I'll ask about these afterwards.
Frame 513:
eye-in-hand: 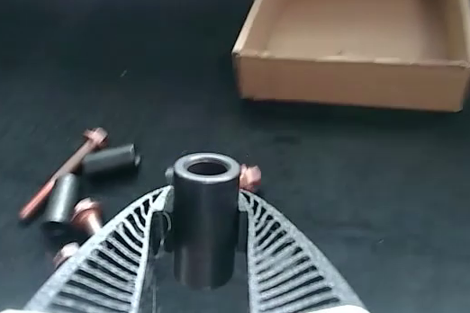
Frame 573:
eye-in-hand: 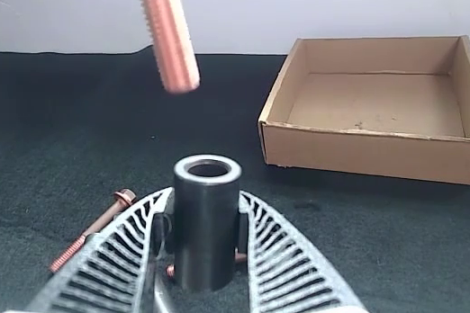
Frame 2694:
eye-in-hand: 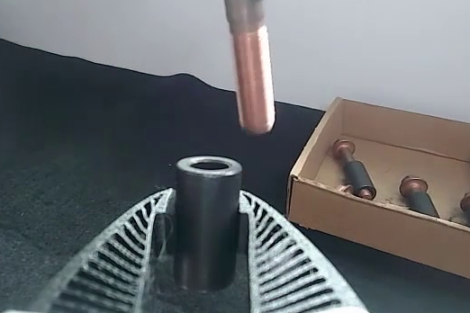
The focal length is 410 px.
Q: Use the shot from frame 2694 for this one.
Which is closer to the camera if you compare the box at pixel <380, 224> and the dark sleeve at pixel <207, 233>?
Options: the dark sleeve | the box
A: the dark sleeve
